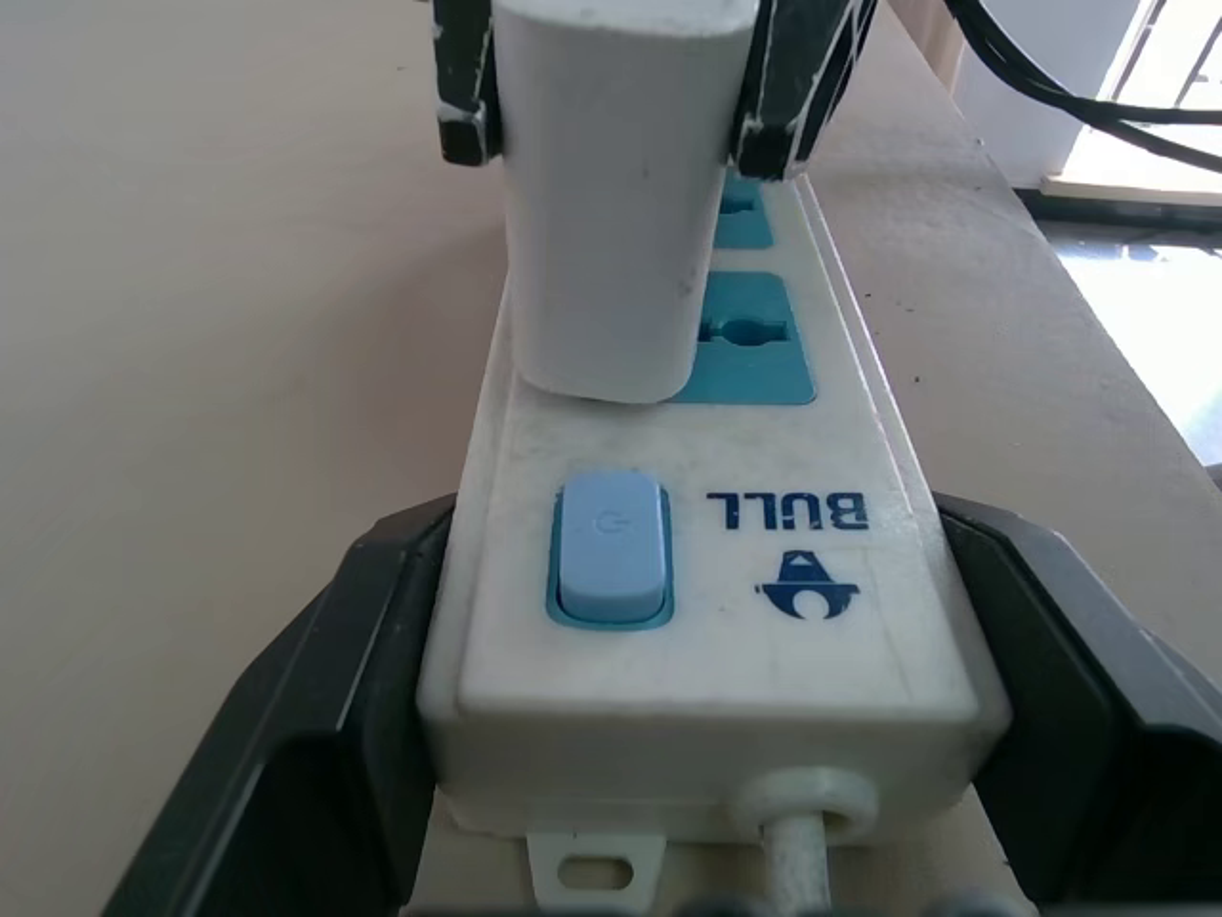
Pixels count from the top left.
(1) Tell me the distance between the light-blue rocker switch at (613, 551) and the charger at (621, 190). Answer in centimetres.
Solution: 4
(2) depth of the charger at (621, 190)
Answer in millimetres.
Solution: 79
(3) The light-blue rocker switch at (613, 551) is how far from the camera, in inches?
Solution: 3
